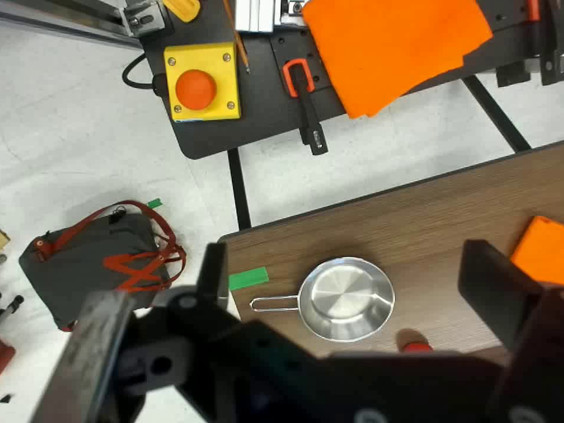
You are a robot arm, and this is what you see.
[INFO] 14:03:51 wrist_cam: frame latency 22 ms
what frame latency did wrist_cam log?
The wrist_cam frame latency was 22 ms.
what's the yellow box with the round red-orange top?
Looks like an emergency stop button.
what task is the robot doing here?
Unclear, maybe handling the items on the wooden surface.
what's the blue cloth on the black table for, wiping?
The cloth there is orange, not blue; its use isn't clear.
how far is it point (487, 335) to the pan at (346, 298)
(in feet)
About 0.8 ft
